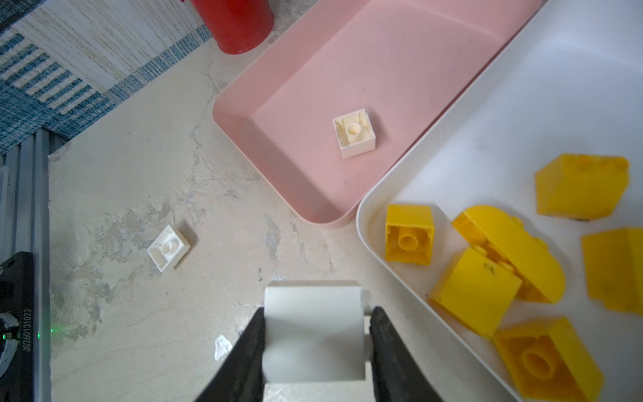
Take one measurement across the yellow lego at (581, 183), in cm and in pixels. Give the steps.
Actual size ≈ 4.1 cm
Opposite edges: (579, 219), (583, 154)
Size in pixels = √((583 − 579)² + (219 − 154)²) = 65 px
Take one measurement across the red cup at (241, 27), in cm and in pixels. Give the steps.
Actual size ≈ 8.6 cm
Opposite edges: (207, 27), (272, 27)
Size in pixels = 272 − 207 = 65 px
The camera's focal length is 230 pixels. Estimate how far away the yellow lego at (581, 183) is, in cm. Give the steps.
Depth = focal length × actual size ÷ size in pixels = 230 × 4.1 ÷ 65 = 14.5 cm
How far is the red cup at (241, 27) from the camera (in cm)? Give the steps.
Depth = focal length × actual size ÷ size in pixels = 230 × 8.6 ÷ 65 = 30.4 cm
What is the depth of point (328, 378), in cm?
8.2
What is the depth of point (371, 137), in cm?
19.9
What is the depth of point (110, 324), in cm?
22.5
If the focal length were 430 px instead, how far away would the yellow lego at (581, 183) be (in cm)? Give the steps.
Depth = focal length × actual size ÷ size in pixels = 430 × 4.1 ÷ 65 = 27.1 cm
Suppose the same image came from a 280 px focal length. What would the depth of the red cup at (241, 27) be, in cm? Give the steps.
Depth = focal length × actual size ÷ size in pixels = 280 × 8.6 ÷ 65 = 37.0 cm
